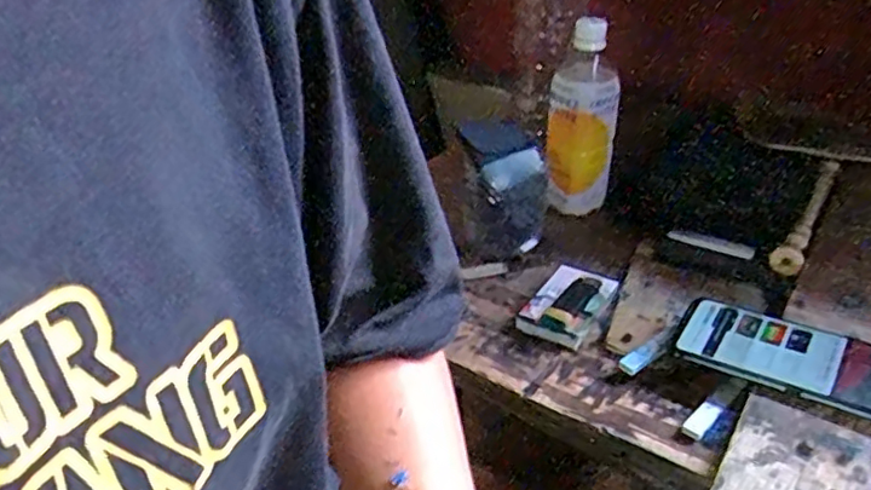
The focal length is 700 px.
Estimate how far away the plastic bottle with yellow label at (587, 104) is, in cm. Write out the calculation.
Edge pixels: (591, 15), (574, 216)
Real size ≈ 21.8 cm
Size in pixels = √((591 − 574)² + (216 − 15)²) = 202 px
Distance from the camera = focal length × real size / size in pixels = 700 × 21.8 / 202 = 75.5 cm
